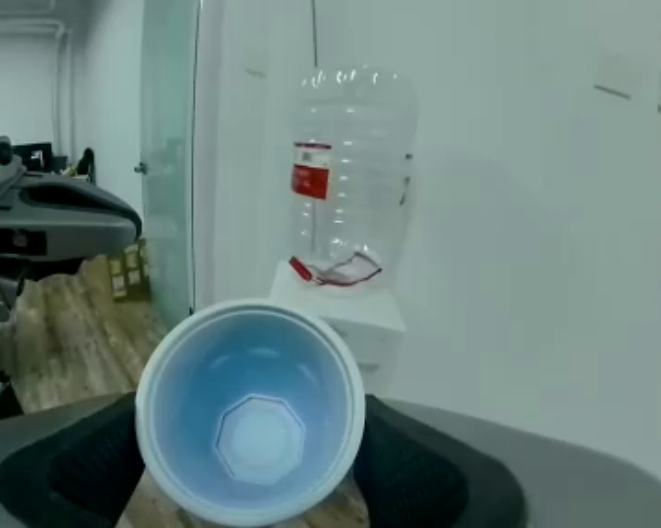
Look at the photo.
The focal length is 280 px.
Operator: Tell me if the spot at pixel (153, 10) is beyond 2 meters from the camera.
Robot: nope
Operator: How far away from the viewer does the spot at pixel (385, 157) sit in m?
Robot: ~0.497 meters
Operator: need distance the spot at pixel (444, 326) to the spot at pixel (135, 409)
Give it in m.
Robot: ~0.807 meters
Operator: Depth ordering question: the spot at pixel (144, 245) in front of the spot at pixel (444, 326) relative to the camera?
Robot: nope
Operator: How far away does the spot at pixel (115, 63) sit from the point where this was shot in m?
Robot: ~1.527 meters
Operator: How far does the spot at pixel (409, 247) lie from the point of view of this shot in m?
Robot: ~0.780 meters
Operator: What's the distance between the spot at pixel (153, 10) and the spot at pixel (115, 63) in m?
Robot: ~1.216 meters
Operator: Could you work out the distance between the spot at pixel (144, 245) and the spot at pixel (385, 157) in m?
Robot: ~1.856 meters
